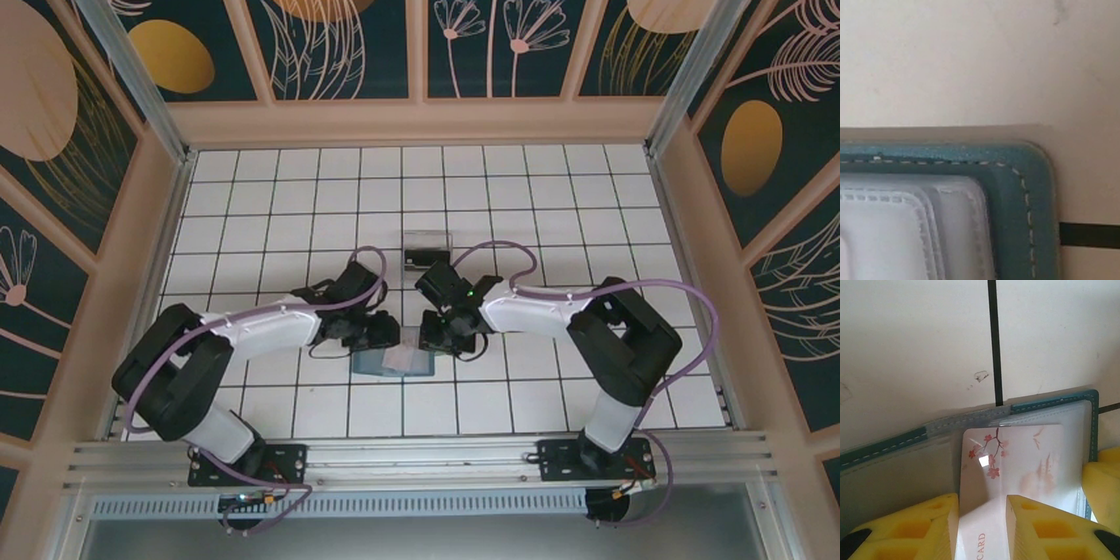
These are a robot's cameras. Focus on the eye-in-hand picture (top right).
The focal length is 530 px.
**Question:** Tell me the distance between the camera and the point at (x=1031, y=216). Answer in mm.
**Answer:** 78 mm.

**Question:** What's the range from the camera to the point at (x=871, y=170)? Answer in mm.
**Answer:** 89 mm.

**Question:** Give the depth of the point at (x=855, y=85) relative to the camera. Answer in mm.
**Answer:** 90 mm.

**Question:** dist the point at (x=871, y=170) to the point at (x=941, y=273)? Answer in mm.
**Answer:** 21 mm.

